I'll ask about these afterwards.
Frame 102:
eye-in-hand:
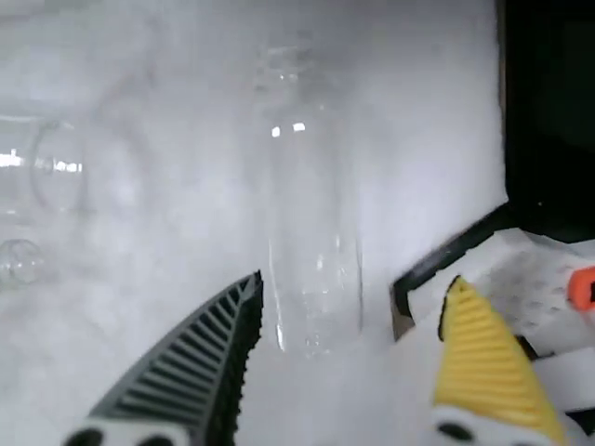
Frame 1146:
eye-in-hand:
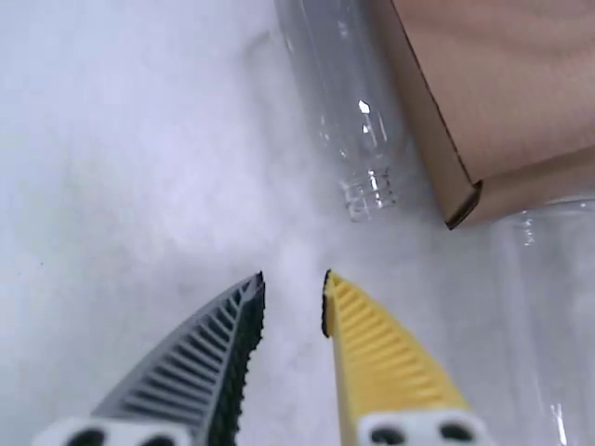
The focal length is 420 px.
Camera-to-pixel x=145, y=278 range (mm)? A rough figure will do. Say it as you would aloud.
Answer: one hundred ninety-six millimetres
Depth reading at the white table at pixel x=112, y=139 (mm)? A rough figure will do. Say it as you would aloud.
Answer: two hundred twenty-one millimetres
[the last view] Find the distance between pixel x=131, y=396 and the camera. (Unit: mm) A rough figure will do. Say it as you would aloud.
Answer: eighty-two millimetres
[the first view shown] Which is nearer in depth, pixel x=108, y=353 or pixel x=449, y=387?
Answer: pixel x=449, y=387
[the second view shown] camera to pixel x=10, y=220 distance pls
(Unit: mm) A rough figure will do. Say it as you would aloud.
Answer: two hundred twenty millimetres
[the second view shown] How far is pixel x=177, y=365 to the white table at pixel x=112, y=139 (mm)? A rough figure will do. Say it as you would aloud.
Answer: one hundred sixty-six millimetres
